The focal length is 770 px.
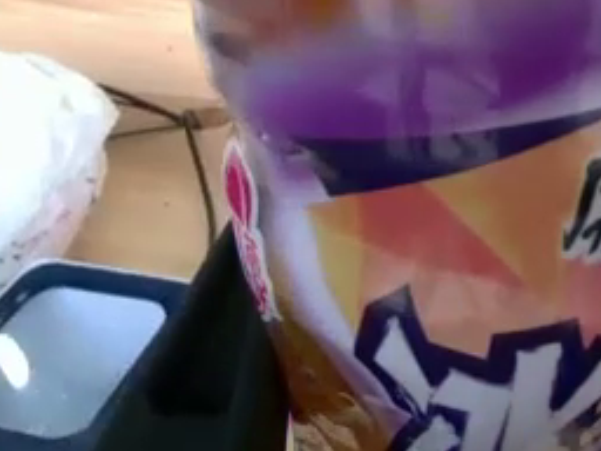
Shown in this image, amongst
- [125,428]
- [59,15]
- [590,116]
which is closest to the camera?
[590,116]

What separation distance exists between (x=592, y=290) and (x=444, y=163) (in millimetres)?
18

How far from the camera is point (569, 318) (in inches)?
2.64

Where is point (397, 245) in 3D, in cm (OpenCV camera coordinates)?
(0.9, 0.2, 6.7)

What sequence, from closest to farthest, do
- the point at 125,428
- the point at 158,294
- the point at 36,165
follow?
the point at 125,428, the point at 158,294, the point at 36,165

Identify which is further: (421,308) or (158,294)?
(158,294)

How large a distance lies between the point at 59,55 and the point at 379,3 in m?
0.745

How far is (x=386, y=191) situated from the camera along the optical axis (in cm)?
6.5

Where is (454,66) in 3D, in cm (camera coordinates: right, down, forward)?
(1.2, -1.2, 5.7)

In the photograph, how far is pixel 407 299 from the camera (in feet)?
0.227

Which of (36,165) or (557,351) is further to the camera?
(36,165)

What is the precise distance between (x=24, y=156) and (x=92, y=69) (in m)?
0.225

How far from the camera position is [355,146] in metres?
0.064

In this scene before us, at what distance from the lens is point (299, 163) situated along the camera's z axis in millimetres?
68

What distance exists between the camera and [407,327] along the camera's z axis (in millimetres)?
71

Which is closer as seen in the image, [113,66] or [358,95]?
[358,95]

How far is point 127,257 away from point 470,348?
430 mm

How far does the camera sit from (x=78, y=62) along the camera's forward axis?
2.451 ft

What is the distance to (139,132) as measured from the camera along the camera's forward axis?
65.4 centimetres

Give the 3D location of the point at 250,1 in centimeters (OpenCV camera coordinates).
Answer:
(-0.4, -1.8, 6.3)

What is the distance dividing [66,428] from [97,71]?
524 mm

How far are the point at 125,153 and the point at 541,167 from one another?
586 mm

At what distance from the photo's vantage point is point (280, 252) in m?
0.076
